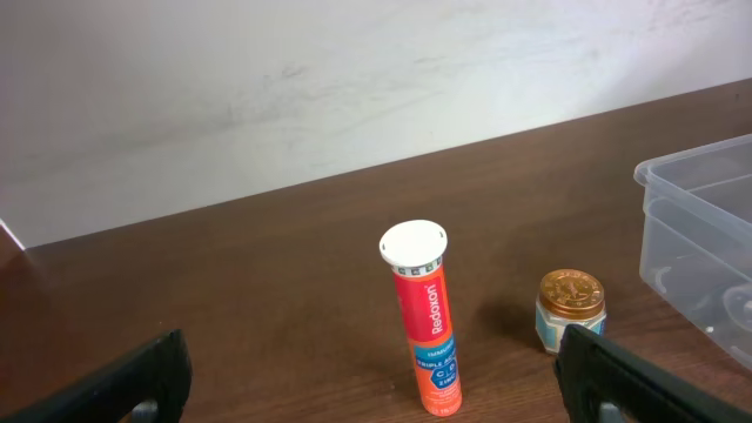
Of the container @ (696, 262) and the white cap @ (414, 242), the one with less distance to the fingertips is the white cap.
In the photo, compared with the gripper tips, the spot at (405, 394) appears lower.
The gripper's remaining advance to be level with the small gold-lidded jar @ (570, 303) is 12 centimeters.
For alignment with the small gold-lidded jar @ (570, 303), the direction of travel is right.
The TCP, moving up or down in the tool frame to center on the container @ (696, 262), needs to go 7 centimeters down.
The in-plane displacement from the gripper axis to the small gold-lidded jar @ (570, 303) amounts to 12 centimeters right and 9 centimeters down.
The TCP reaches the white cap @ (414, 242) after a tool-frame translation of 2 centimeters right, 2 centimeters down and 9 centimeters forward.
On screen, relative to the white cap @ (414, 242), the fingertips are lower.
